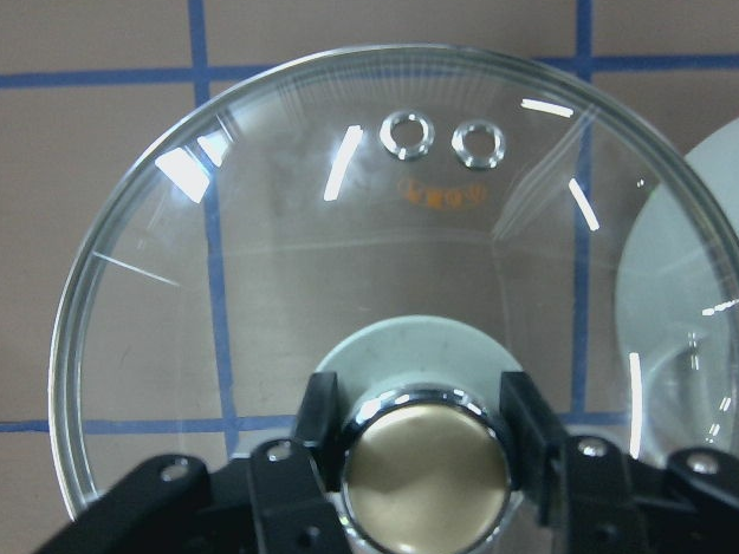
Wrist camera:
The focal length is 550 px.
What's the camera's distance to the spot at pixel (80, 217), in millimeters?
374 mm.

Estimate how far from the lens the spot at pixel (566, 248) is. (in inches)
13.5 in.

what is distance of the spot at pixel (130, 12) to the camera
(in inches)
13.9 in.

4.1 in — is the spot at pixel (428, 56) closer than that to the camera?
No.

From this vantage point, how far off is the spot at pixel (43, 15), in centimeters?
35.5 cm.

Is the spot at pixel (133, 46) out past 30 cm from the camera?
Yes.

